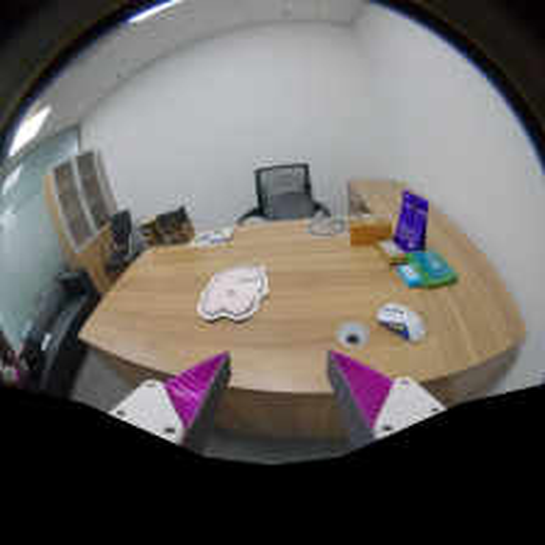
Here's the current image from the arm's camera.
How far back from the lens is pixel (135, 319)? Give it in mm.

Roughly 560 mm

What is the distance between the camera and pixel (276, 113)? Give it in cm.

Roughly 143.3 cm

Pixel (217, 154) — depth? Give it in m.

Roughly 1.723 m

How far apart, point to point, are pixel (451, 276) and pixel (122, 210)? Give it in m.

Roughly 3.127 m

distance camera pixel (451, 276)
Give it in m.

Roughly 0.442 m

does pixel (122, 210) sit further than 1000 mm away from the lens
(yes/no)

Yes

